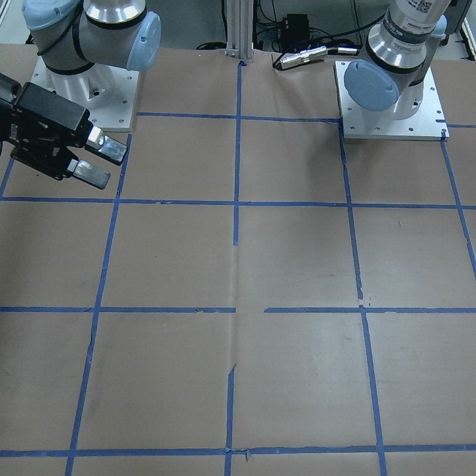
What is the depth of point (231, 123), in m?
1.082
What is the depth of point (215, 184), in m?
0.991
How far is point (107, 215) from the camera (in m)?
0.943
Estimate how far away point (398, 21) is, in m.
0.793
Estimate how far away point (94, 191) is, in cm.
96.7
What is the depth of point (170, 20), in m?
2.304
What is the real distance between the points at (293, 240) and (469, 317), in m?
0.365
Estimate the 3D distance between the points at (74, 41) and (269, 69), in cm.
46.5
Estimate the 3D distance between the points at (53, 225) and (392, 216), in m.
0.695
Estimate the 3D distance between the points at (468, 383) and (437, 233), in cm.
30.4
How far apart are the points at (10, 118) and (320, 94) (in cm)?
83.9
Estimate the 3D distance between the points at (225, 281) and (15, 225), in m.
0.438
